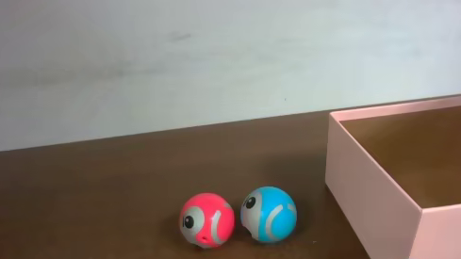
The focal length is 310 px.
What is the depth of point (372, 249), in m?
0.299
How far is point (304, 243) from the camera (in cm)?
33.2
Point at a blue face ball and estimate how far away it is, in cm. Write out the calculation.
Location: (268, 210)
Edges: (251, 193), (287, 235)
Span in pixels = √((287 - 251)² + (235 - 193)²) = 55 px
Physical span ≈ 5.6 cm
Depth = focal length × physical span / span in pixels = 310 × 5.6 / 55 = 31.6 cm
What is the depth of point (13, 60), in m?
0.520
